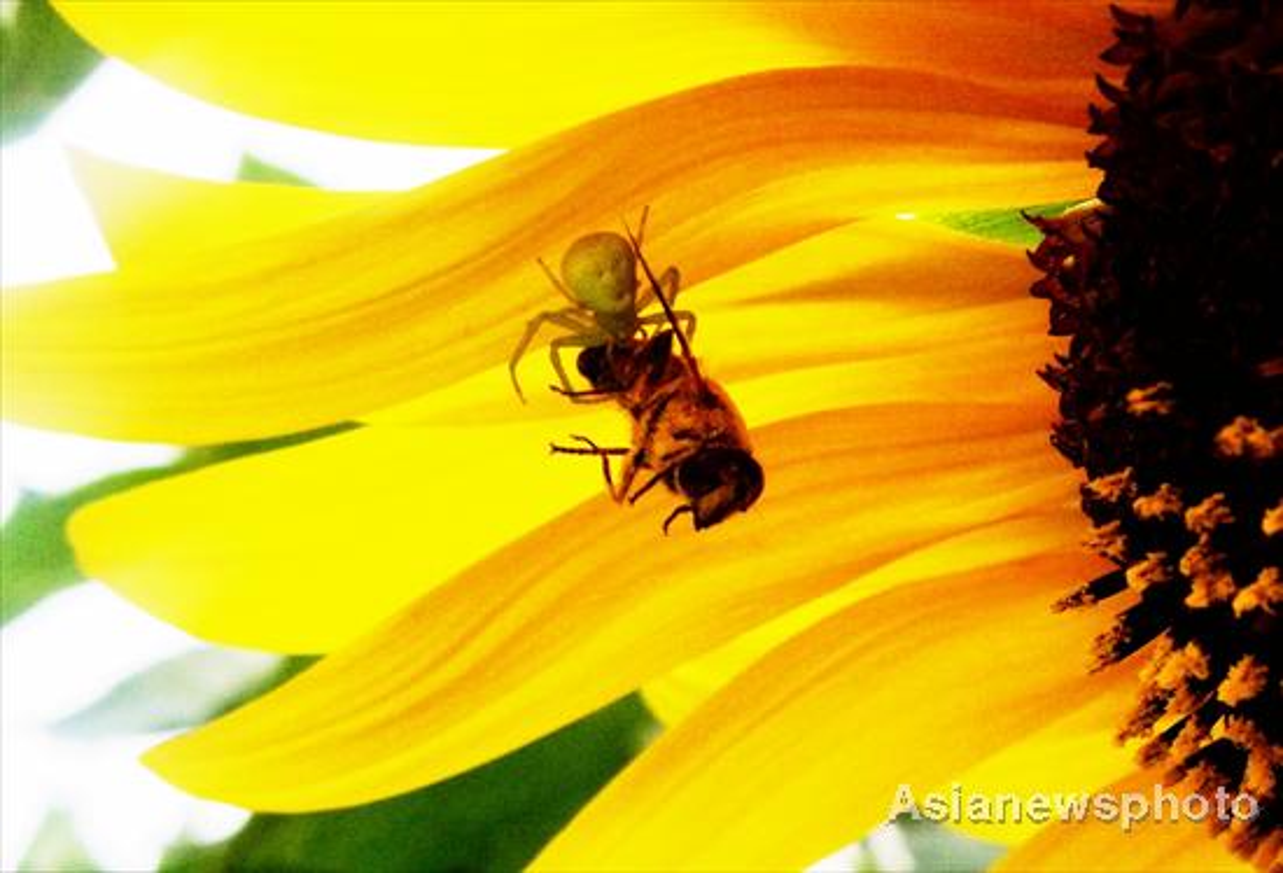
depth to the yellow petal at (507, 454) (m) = 0.16
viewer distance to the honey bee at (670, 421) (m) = 0.15
